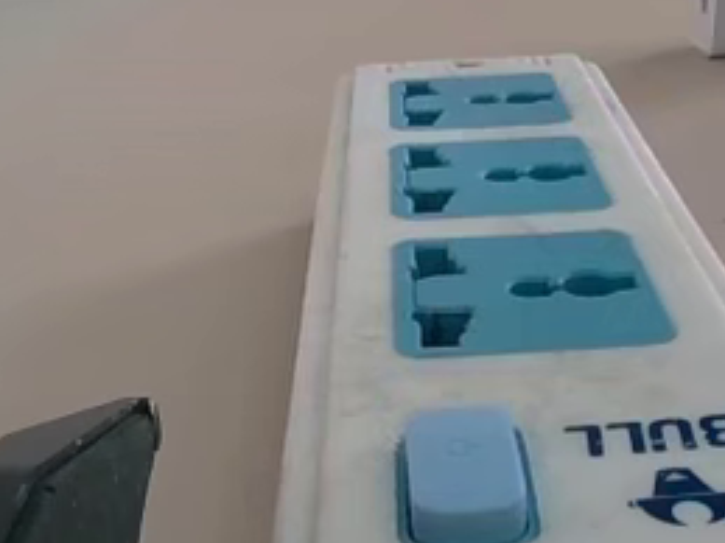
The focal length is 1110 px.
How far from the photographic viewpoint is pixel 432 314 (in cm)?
13.1

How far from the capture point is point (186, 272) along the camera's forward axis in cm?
23.6

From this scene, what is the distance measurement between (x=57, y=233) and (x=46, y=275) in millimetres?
23

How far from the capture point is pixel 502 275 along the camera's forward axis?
5.41 inches

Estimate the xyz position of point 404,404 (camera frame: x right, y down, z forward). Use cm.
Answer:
(0.4, 1.4, 11.2)

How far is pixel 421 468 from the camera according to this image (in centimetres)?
9.8

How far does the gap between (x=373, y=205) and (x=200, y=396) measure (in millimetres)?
53

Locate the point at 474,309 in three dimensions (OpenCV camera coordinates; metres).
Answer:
(0.013, 0.005, 0.130)

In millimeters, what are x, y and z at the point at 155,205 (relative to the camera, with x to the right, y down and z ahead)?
(-50, -16, 272)

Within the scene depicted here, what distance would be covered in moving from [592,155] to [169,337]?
8.7 cm

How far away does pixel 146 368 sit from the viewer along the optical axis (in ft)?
0.66

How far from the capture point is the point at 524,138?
0.602 ft

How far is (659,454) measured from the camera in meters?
0.10

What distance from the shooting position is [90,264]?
0.801 ft

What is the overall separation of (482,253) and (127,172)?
0.562ft

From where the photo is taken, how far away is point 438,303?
13.2 cm

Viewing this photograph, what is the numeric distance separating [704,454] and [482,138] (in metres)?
0.09

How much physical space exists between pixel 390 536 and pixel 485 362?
30mm
